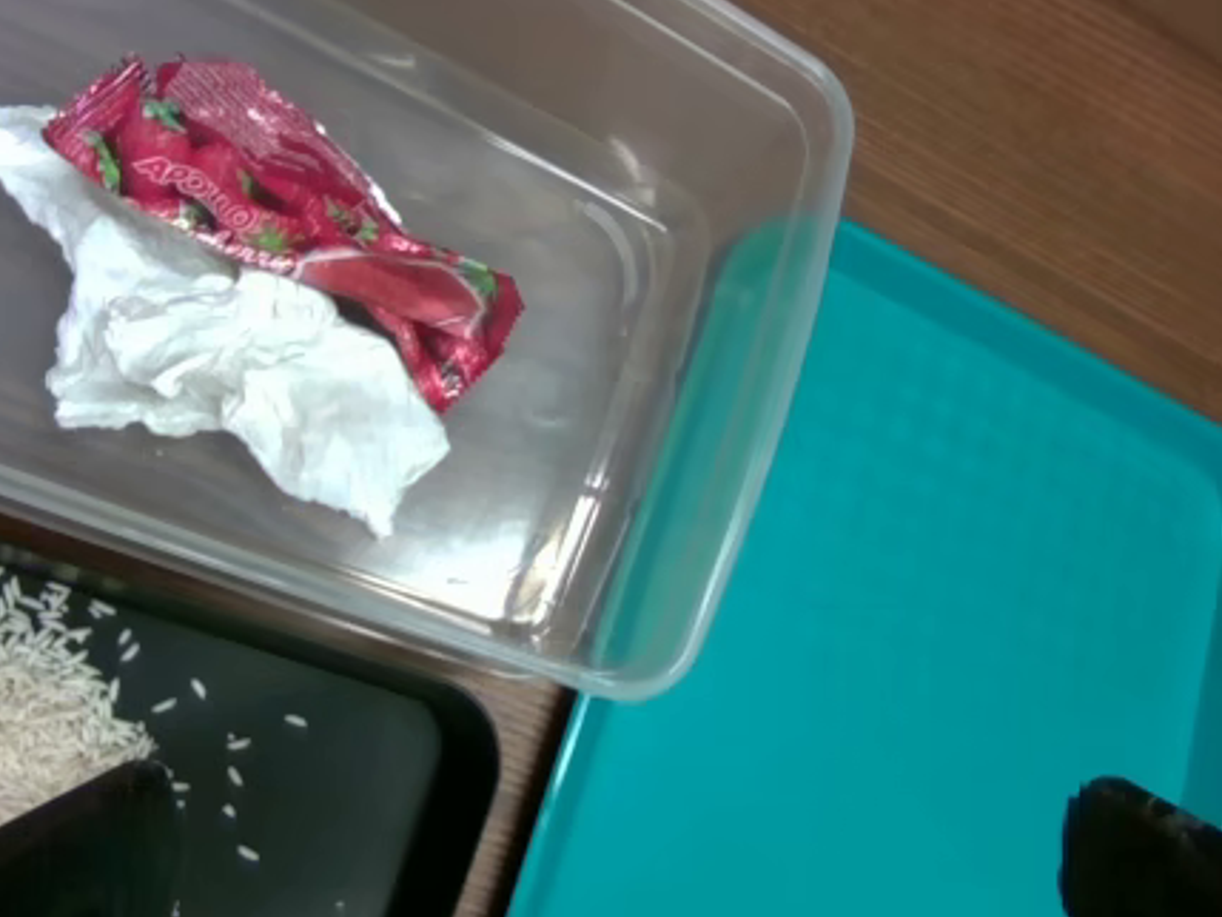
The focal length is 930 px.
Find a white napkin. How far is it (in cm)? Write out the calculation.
Position in the image: (209, 346)
Edge pixels: (101, 425), (216, 255)
Size in pixels = √((216 - 101)² + (425 - 255)²) = 205 px
Actual size ≈ 5.7 cm
Distance from the camera = focal length · actual size / size in pixels = 930 · 5.7 / 205 = 25.9 cm
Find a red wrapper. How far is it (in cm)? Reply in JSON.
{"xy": [183, 138], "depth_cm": 25.2}
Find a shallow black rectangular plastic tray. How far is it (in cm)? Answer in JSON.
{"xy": [360, 801], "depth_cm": 29.1}
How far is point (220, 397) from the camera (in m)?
0.262
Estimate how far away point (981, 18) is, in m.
0.429
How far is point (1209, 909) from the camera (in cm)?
7.3
